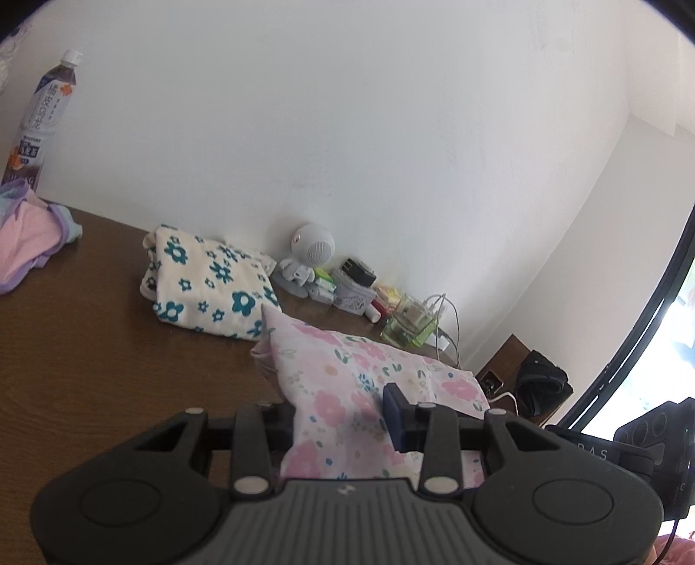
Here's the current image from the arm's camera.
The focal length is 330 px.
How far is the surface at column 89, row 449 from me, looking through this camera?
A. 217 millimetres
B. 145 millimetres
B.
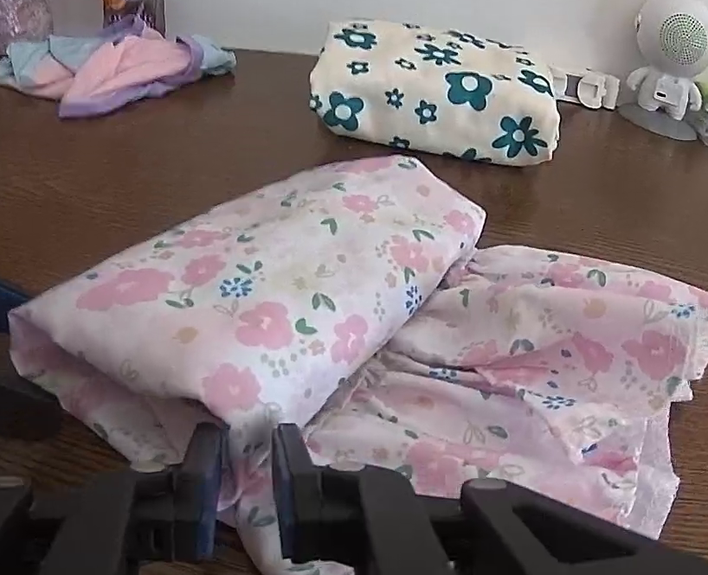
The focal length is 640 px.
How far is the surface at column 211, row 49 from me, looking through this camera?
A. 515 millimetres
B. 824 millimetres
A.
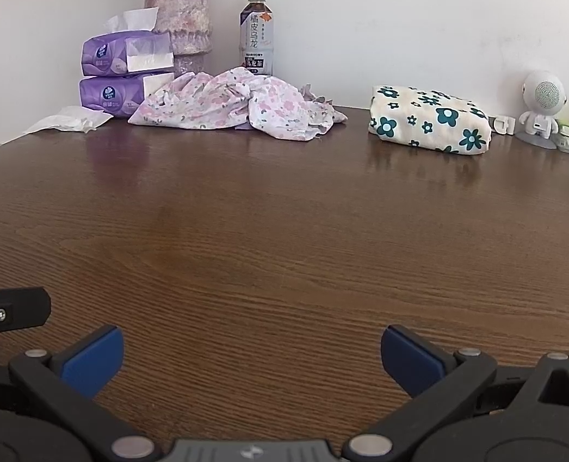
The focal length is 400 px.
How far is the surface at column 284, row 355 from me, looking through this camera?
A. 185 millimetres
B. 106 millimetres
A.
